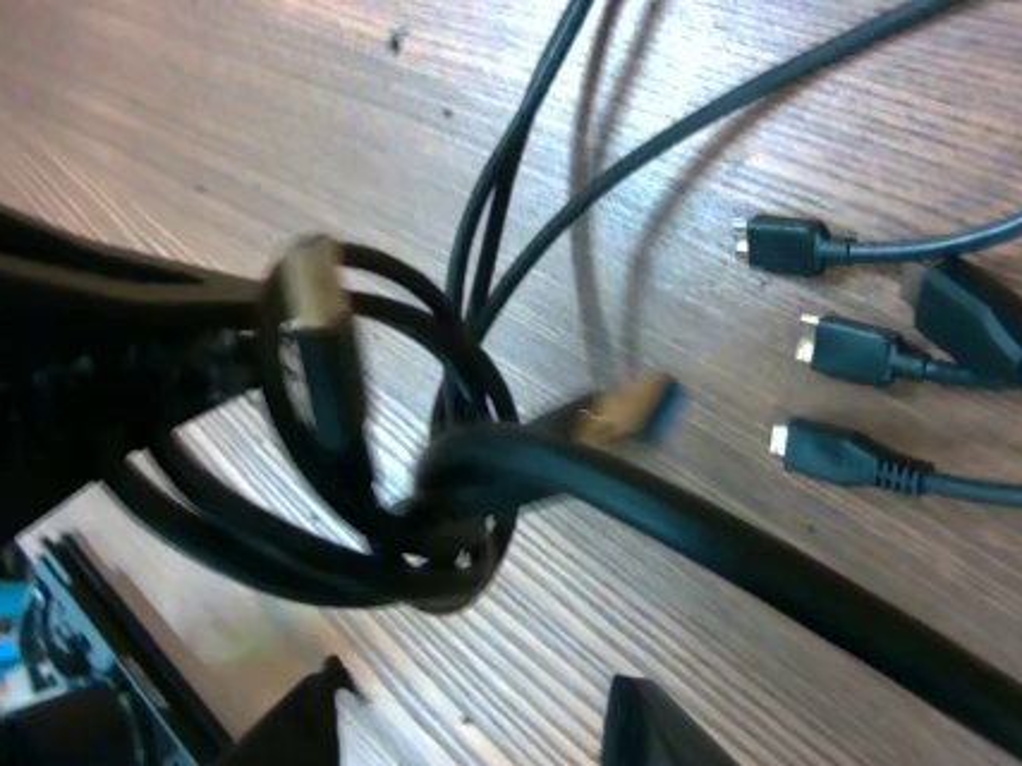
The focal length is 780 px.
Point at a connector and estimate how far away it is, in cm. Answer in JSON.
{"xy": [829, 453], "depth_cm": 21.3}
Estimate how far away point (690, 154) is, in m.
0.234
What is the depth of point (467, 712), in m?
0.314
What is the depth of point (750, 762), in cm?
24.2
